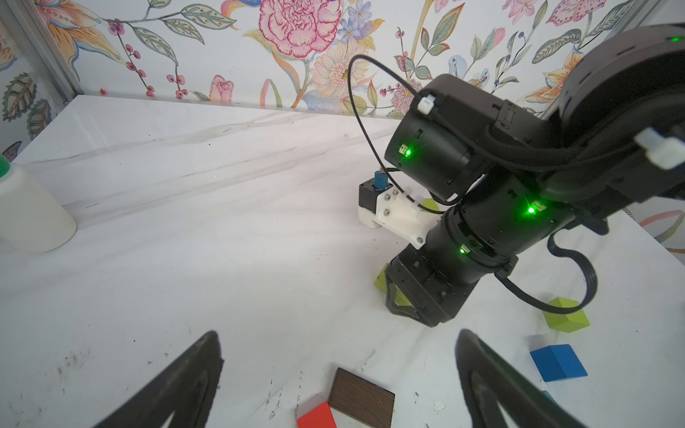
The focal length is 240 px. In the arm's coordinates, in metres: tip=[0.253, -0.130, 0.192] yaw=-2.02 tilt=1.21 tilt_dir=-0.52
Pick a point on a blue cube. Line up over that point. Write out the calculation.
Blue cube: at (555, 358)
Going straight down, the gripper lands at: (302, 403)
Error right in the image ≈ 0.277 m
Error up in the image ≈ 0.035 m
Image right, in the arm's axes = (cos(yaw), sin(yaw)) = (cos(-2.02), sin(-2.02)) = (-0.434, -0.901)
Image up, in the arm's axes = (-sin(yaw), cos(yaw)) = (0.901, -0.434)
Move = error right × image right + error up × image up = 0.277 × (-0.434, -0.901) + 0.035 × (0.901, -0.434) = (-0.089, -0.265) m
New position = tip + move = (0.253, -0.130) + (-0.089, -0.265) = (0.164, -0.395) m
Length of the move = √((-0.089)² + (-0.265)²) = 0.280 m
Lined up to begin with (within 0.02 m)? 0.280 ≥ 0.02, so no
